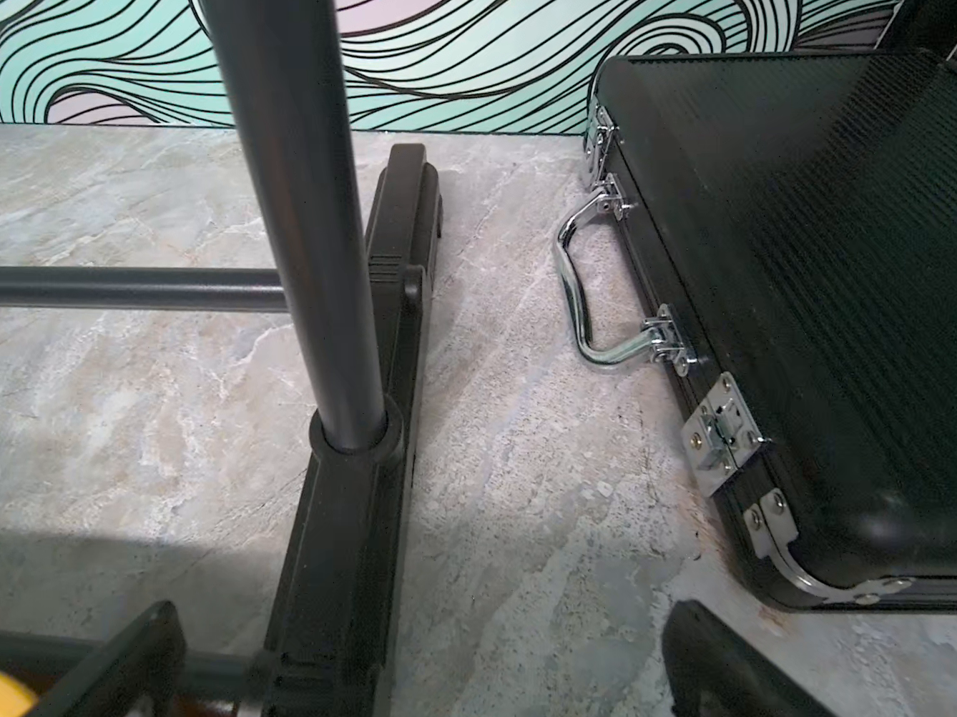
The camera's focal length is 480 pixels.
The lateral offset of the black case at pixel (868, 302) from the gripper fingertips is 6.7 inches to the right.
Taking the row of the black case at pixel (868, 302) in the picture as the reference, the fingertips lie below it.
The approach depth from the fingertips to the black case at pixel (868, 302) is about 4.4 inches.
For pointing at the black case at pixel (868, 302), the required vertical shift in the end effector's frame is up.
